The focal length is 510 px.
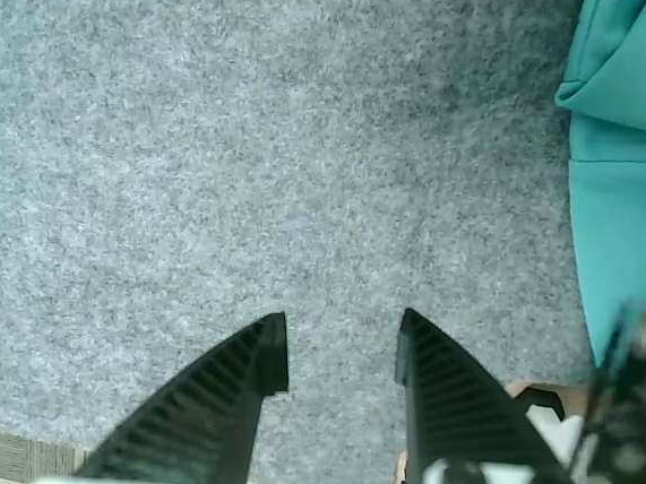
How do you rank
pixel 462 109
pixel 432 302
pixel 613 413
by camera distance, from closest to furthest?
1. pixel 613 413
2. pixel 462 109
3. pixel 432 302

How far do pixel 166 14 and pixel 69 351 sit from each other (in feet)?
0.538

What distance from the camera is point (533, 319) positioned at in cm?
21.6

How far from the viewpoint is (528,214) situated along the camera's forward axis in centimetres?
20.7

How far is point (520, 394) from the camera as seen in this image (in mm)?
232

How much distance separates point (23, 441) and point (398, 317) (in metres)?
1.144

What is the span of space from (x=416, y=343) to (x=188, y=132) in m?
0.140

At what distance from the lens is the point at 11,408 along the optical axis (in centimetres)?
26.1

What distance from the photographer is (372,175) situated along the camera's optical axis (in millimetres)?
210

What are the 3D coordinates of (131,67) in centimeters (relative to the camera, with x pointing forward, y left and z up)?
(20.7, 7.8, 7.1)

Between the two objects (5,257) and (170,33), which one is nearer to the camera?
(170,33)

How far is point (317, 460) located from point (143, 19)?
214 mm

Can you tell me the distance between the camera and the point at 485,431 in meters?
0.090

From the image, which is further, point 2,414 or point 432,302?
point 2,414

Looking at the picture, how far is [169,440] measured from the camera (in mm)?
88

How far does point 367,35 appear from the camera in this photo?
7.67 inches

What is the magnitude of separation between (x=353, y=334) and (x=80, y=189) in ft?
0.451

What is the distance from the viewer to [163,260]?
0.230 m

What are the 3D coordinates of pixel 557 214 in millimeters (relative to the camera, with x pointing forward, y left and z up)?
(206, -93, 11)

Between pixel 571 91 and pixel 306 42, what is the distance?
98 millimetres

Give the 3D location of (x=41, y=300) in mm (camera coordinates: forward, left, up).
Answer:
(242, 135, -28)

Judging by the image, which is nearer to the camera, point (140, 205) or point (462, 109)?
point (462, 109)

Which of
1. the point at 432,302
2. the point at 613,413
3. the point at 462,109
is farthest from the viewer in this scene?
the point at 432,302
